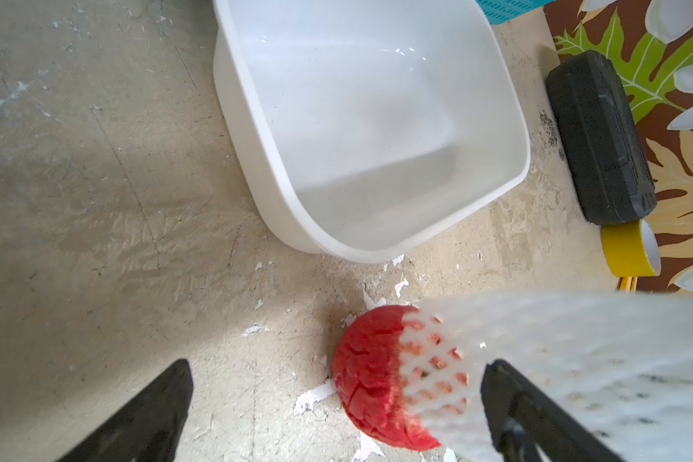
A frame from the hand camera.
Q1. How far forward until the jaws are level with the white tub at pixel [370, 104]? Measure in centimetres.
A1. ~19.6 cm.

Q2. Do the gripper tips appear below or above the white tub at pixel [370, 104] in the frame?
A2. Below.

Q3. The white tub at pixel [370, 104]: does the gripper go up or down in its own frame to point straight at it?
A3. Up.

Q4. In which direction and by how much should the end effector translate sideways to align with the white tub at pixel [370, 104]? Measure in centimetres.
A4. 2.5 cm to the right.

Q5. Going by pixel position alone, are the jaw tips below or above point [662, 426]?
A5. Above.

